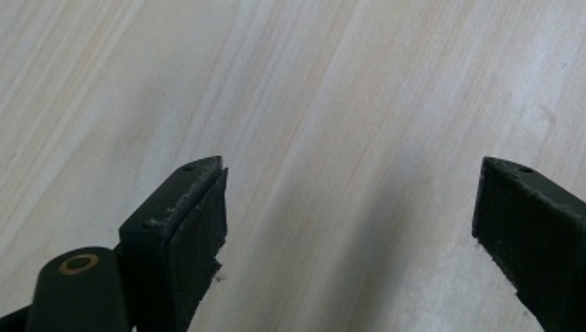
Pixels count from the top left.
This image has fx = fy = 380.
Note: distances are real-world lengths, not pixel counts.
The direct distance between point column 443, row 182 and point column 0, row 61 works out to 0.170 m.
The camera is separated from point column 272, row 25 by 0.140 m.
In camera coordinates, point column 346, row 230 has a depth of 0.131 m.
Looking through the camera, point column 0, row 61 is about 0.146 m away.
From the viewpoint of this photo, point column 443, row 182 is 0.130 m away.
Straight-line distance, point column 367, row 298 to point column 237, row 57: 0.098 m.
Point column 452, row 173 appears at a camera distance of 0.130 m.
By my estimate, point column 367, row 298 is 0.128 m from the camera.
